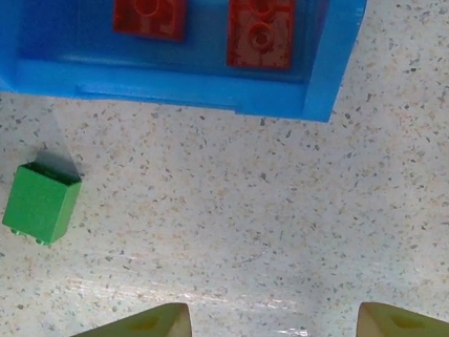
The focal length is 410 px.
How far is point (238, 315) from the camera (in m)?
0.259
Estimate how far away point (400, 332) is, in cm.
7.3
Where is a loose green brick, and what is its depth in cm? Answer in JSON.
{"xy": [41, 202], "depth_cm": 23.4}
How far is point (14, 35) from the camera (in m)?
0.178
